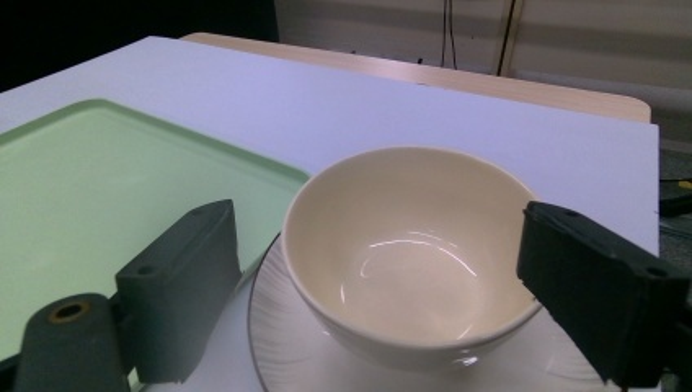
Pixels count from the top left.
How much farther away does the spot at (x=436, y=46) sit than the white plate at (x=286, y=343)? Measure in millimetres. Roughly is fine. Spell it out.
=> One thousand three hundred forty-eight millimetres.
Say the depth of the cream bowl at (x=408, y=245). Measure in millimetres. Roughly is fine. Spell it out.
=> Two hundred seventeen millimetres.
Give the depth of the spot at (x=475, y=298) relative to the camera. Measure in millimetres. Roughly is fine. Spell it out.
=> One hundred eighty-nine millimetres.
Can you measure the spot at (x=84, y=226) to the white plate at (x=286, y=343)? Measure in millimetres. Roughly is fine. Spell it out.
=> Two hundred nine millimetres.
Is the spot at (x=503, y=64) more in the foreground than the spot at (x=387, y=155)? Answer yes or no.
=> No.
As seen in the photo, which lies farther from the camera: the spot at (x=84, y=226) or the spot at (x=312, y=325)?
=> The spot at (x=84, y=226).
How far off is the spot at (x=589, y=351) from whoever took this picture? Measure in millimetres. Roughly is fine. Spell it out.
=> Seventy-six millimetres.
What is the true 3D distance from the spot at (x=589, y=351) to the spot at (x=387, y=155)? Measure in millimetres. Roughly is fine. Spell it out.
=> One hundred forty-three millimetres.
